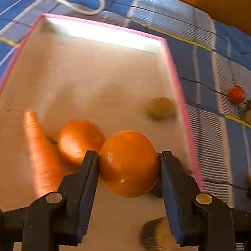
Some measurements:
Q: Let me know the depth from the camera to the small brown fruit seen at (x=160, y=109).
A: ~23.5 cm.
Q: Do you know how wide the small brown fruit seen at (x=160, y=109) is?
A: ~3.4 cm.
